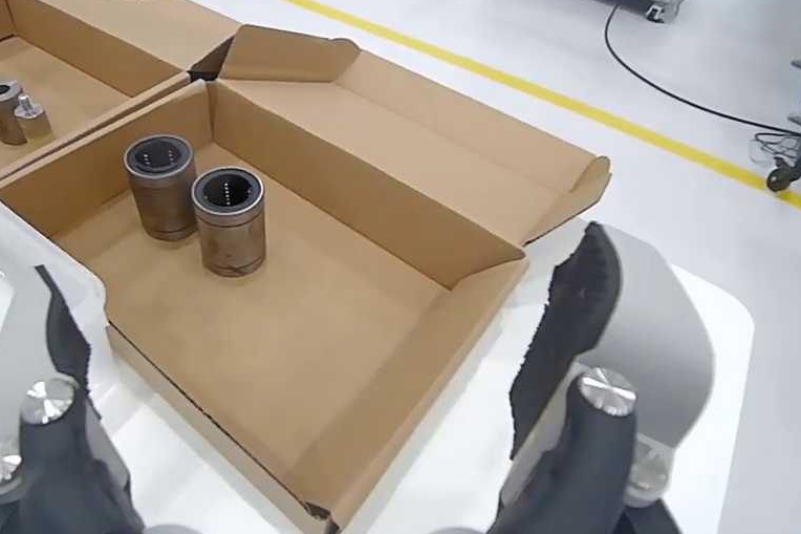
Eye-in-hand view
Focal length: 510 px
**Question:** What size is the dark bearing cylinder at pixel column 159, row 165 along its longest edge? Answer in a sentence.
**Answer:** The estimate for the length of the dark bearing cylinder at pixel column 159, row 165 is 0.083 meters.

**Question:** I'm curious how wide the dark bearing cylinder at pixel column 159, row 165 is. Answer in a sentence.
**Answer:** The dark bearing cylinder at pixel column 159, row 165 has a width of 0.047 meters.

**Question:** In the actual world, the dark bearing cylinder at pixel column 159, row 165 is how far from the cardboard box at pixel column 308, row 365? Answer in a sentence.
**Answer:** The straight-line distance between the dark bearing cylinder at pixel column 159, row 165 and the cardboard box at pixel column 308, row 365 is 0.197 meters.

